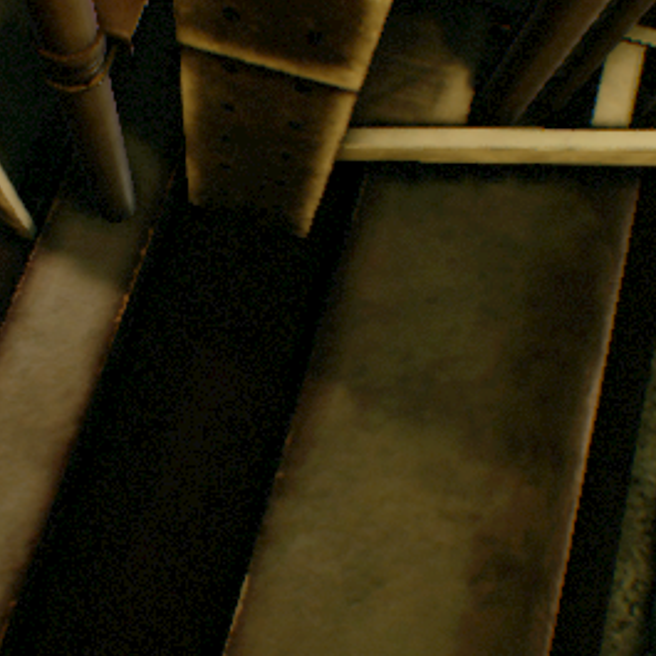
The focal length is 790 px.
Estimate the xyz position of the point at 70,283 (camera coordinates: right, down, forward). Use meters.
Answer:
(-1.26, -0.22, 3.68)

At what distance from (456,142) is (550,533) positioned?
1.77 meters

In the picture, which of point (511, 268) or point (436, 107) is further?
point (511, 268)

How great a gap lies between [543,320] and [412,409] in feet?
2.51

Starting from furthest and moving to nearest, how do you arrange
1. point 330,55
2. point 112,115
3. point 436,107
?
1. point 436,107
2. point 112,115
3. point 330,55

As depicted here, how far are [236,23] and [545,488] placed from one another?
2473 millimetres

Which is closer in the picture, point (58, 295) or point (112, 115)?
point (112, 115)

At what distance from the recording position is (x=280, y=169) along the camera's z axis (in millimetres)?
3562

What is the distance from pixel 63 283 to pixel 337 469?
5.09 ft

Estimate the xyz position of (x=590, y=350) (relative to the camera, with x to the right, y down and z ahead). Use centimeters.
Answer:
(118, 8, 408)

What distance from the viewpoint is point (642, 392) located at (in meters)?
4.54

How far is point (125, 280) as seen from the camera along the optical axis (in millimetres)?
3724

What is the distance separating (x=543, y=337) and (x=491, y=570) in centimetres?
108

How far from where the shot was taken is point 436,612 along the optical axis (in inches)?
143

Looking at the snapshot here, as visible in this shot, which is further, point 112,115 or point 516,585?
point 516,585

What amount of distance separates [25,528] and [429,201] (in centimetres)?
246

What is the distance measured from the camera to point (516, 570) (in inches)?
147

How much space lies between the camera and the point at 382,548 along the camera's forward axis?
3.64 metres

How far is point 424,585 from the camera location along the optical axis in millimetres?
3638

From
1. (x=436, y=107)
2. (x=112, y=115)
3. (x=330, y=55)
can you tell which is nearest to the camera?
(x=330, y=55)

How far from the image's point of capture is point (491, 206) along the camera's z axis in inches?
161

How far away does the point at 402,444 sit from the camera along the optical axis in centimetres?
376

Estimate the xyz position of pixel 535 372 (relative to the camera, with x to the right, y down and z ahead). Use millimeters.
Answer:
(908, 186, 3932)
